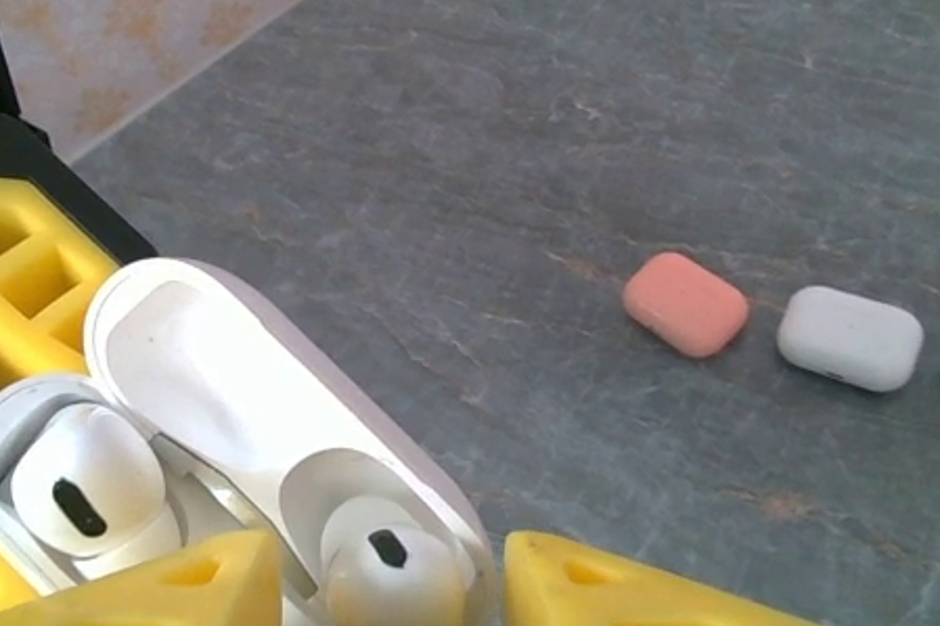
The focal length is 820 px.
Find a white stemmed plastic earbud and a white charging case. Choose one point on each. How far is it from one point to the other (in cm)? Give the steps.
White stemmed plastic earbud: at (88, 482), depth ≈ 8.8 cm
White charging case: at (851, 340), depth ≈ 38.7 cm
Difference in the image plane ≈ 25.3 cm
Depth difference = 38.7 - 8.8 = 29.9 cm
Distance = √(difference in the image plane² + depth difference²) = √(25.3² + 29.9²) = 39.2 cm
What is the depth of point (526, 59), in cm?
59.5
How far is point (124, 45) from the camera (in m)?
0.738
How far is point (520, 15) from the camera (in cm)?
62.5
